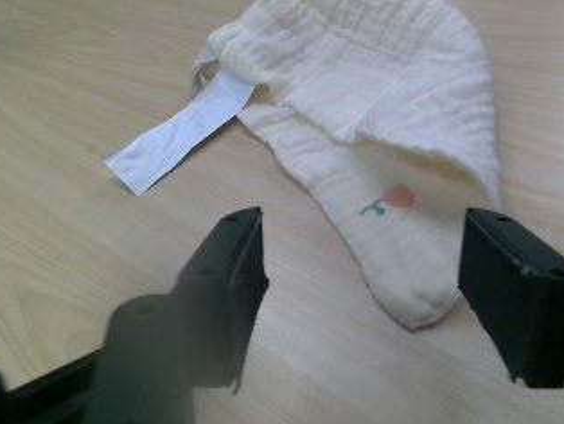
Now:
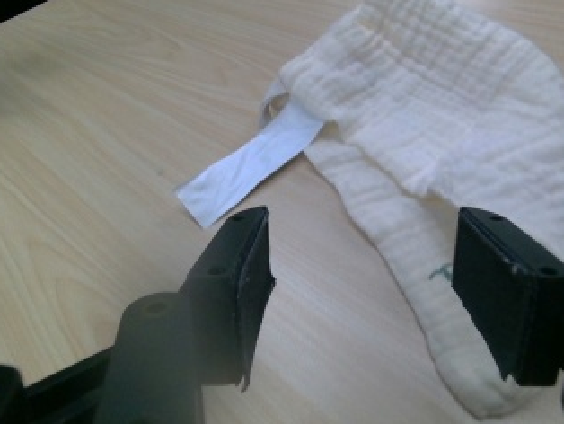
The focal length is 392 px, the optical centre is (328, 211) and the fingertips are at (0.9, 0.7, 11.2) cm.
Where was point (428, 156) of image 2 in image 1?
[357, 109]
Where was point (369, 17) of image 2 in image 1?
out of view
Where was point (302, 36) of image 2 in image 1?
[234, 16]
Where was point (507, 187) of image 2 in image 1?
[425, 119]
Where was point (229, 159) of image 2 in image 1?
[160, 127]
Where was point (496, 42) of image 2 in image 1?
[413, 1]
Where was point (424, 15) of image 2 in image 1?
out of view
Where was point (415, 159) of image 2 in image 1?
[345, 112]
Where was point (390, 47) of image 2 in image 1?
[316, 14]
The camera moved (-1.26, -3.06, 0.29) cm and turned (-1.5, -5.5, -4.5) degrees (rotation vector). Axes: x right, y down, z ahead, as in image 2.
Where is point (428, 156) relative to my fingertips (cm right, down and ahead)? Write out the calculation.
In image 1: (357, 109)
Lens distortion: small
With the camera's turn undone = (357, 109) rotated by (1.5, 5.5, 4.5) degrees = (404, 101)
Shift in y = 101 − 156 = -55 px
Pixels from centre = 101 − 211 = -110 px
Depth = (focal length × move down − pixels from centre × move ahead) ÷ shift = (392 × (-3.06) − (-110) × 0.29) ÷ (-55) = (-1199.52 − (-31.9)) ÷ (-55) = -1167.62 ÷ (-55) = 21.2 cm
Right of the camera = (x − centre x) × depth ÷ focal length = (428 − 328) × 21.2 ÷ 392 = 5.4 cm
Down from the camera = (y − centre y) × depth ÷ focal length = (156 − 211) × 21.2 ÷ 392 = -3.0 cm
From the fingertips = (right, down, depth) − fingertips = (5.4, -3.0, 21.2) − (0.9, 0.7, 11.2) = (4.5, -3.7, 10.0) cm
Is that point where the fingertips would close? no
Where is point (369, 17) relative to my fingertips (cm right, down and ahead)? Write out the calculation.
In image 1: out of view, so can't triangulate
Depth ≈ 24.7 cm
Right of the camera = (x − centre x) × depth ÷ focal length = (369 − 328) × 24.7 ÷ 392 = 2.6 cm
Down from the camera = (y − centre y) × depth ÷ focal length = (17 − 211) × 24.7 ÷ 392 = -12.2 cm
From the fingertips = (right, down, depth) − fingertips = (2.6, -12.2, 24.7) − (0.9, 0.7, 11.2) = (1.7, -12.9, 13.5) cm
Is that point where the fingertips would close? no
